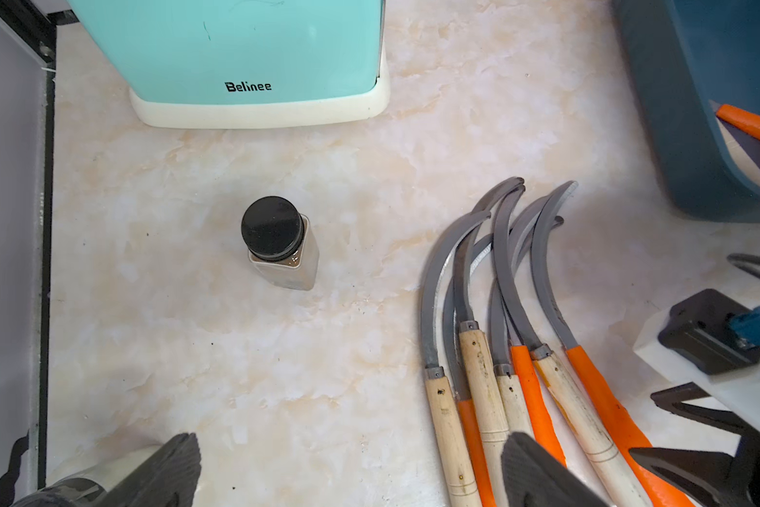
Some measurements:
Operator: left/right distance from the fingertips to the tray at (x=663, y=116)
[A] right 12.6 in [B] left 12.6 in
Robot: [A] right 12.6 in
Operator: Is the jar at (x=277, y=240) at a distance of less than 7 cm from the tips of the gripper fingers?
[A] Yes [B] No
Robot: [B] No
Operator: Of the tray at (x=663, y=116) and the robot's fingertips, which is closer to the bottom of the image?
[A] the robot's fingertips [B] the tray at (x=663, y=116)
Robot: [A] the robot's fingertips
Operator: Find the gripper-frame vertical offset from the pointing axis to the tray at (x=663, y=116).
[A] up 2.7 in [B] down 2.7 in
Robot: [A] up 2.7 in
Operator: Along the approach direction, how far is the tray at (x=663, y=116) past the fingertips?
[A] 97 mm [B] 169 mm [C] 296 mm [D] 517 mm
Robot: [C] 296 mm
